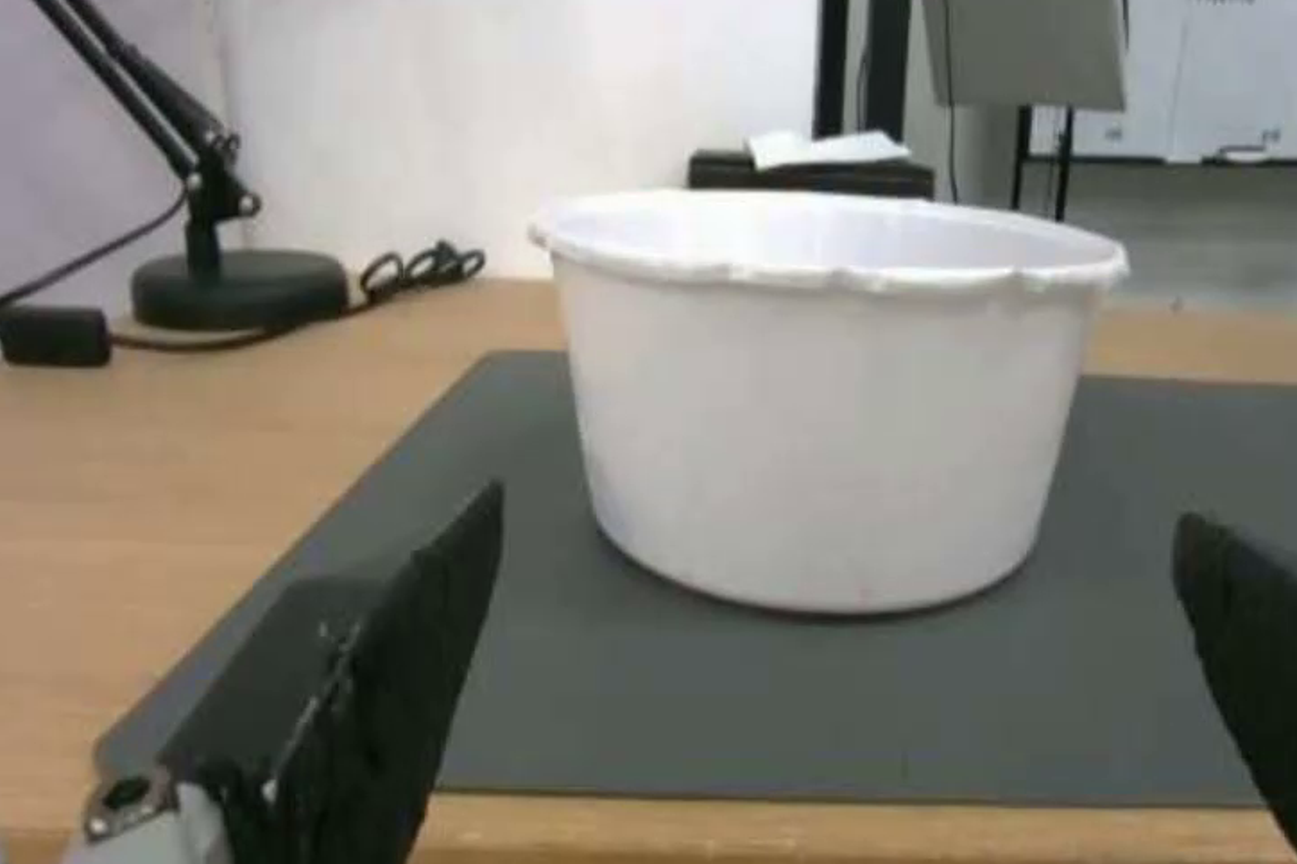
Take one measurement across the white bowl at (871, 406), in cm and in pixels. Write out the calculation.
Physical size ~ 17.9 cm
Endpoints: (576, 386), (1064, 420)
Size in the image = sqrt((1064 - 576)**2 + (420 - 386)**2) = 489 px
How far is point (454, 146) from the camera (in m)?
0.811
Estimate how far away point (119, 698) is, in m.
0.269
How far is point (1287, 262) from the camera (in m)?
3.040
